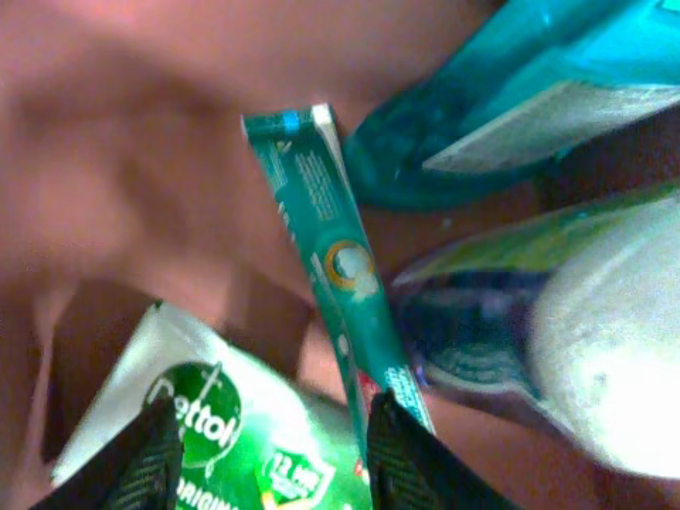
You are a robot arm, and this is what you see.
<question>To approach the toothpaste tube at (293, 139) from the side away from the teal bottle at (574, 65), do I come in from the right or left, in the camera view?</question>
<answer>left</answer>
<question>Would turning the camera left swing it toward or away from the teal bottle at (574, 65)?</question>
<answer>away from</answer>
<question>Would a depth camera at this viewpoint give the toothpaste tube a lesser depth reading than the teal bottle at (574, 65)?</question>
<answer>no</answer>
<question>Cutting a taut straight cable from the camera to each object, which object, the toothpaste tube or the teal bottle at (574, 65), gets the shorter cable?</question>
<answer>the teal bottle</answer>
